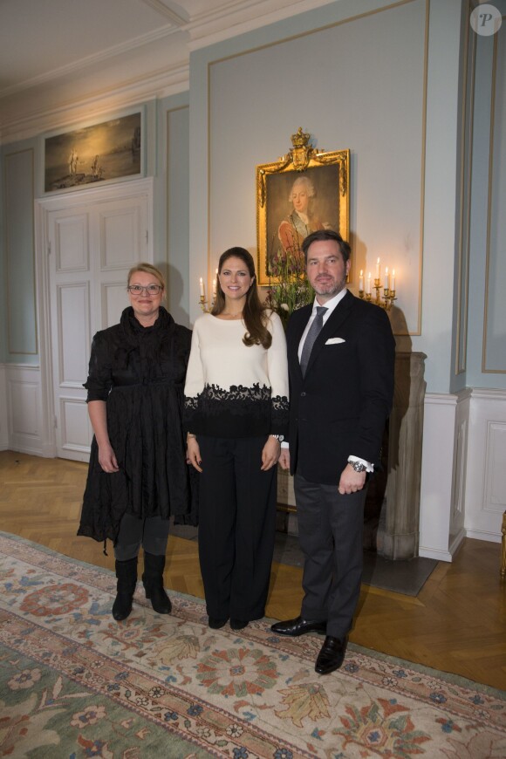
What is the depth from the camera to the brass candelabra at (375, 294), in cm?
328.5
